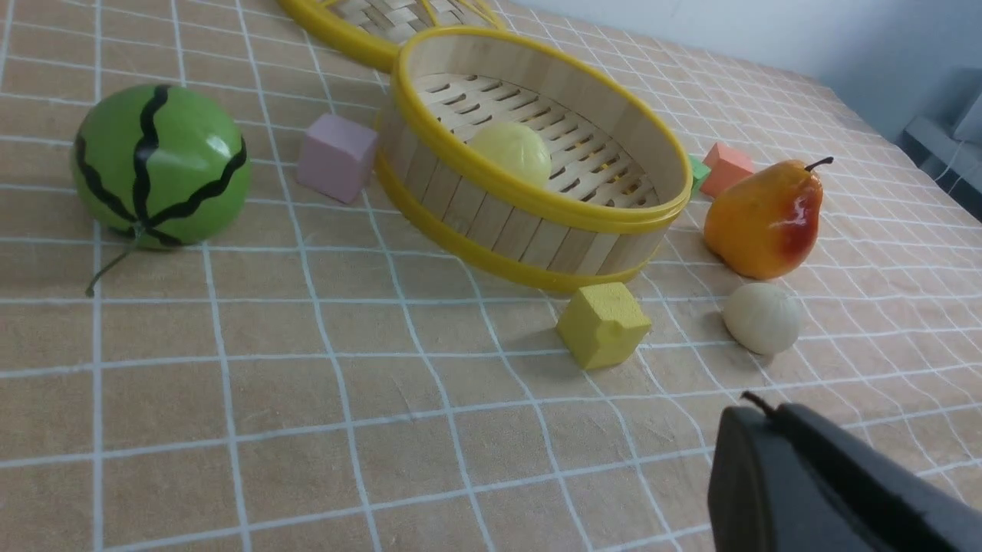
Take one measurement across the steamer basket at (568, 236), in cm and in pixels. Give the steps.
Actual size ~ 19.5 cm
Edges: (390, 95), (665, 232)
Size in pixels = sqrt((665 - 390)**2 + (232 - 95)**2) = 307 px
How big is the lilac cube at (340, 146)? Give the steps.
Actual size ~ 4.7 cm
Edges: (322, 193), (351, 121)
Size in pixels = sqrt((351 - 322)**2 + (193 - 121)**2) = 78 px
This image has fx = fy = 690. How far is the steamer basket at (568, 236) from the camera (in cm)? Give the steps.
Depth = focal length * actual size / size in pixels = 690 * 19.5 / 307 = 43.8 cm
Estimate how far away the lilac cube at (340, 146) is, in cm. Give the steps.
Depth = focal length * actual size / size in pixels = 690 * 4.7 / 78 = 41.6 cm
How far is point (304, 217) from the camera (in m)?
0.403
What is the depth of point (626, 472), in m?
0.356
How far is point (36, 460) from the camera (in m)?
0.253
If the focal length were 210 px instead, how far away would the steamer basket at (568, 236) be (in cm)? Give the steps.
Depth = focal length * actual size / size in pixels = 210 * 19.5 / 307 = 13.3 cm
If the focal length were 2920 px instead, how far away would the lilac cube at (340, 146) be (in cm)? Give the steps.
Depth = focal length * actual size / size in pixels = 2920 * 4.7 / 78 = 175.9 cm
